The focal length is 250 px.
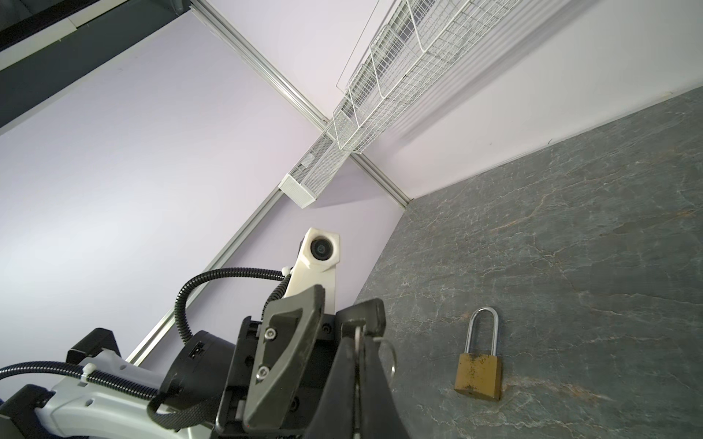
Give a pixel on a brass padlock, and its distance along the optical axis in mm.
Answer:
[478, 374], 310 mm

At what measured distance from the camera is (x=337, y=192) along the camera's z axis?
0.871 metres

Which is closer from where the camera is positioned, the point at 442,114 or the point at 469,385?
the point at 469,385

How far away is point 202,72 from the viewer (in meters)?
0.778

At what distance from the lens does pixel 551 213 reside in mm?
392

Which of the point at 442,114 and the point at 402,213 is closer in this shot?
the point at 442,114

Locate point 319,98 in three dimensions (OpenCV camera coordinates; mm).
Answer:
(-120, -349, 816)

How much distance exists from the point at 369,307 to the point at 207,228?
0.699m

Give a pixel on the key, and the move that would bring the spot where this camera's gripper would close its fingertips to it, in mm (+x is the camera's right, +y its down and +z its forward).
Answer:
[358,344], offset (2, -6, -6)

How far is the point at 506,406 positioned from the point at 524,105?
49.6 centimetres

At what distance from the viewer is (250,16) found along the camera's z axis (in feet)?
2.472

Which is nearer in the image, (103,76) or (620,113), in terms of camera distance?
(620,113)

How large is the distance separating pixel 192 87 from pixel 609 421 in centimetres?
104.5

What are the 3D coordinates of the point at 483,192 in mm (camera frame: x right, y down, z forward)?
(298, -40, 578)

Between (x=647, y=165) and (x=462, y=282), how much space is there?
288 mm

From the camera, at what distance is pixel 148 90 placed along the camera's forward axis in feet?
2.326

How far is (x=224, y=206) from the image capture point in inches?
28.40

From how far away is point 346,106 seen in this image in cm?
72.7

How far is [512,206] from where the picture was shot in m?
0.474
